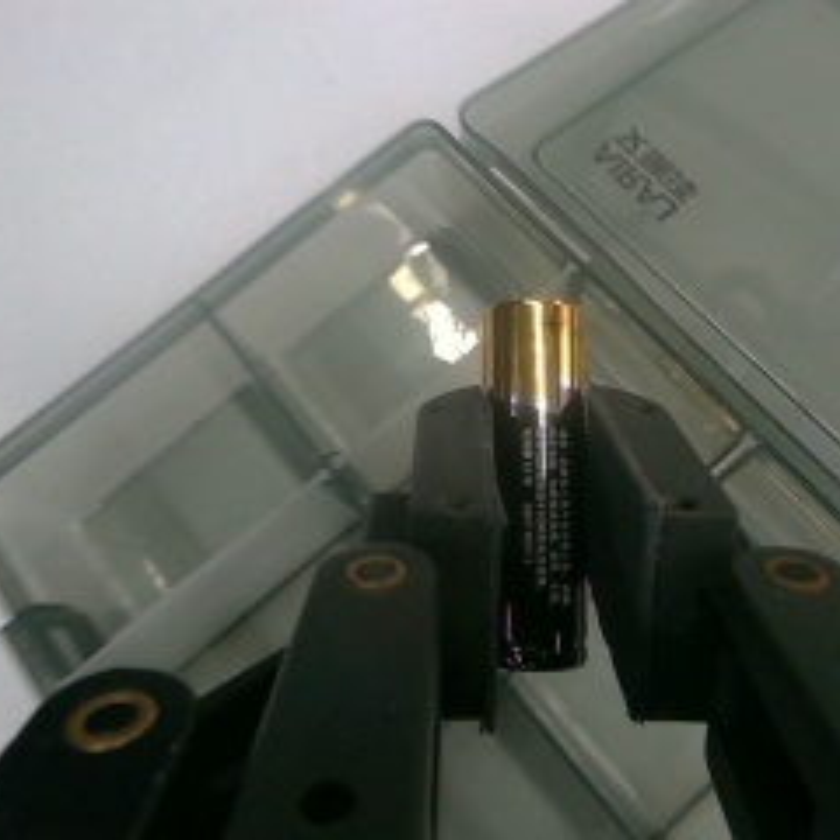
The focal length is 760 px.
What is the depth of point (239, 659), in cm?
17.5
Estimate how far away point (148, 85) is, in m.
0.226
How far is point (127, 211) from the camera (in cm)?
21.5
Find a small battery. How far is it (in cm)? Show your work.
Location: (533, 351)
Opposite edges: (533, 302), (533, 670)
Size in the image = 670 - 302 = 368 px
Physical size ≈ 4.8 cm
Depth = focal length × physical size / size in the image = 760 × 4.8 / 368 = 9.9 cm
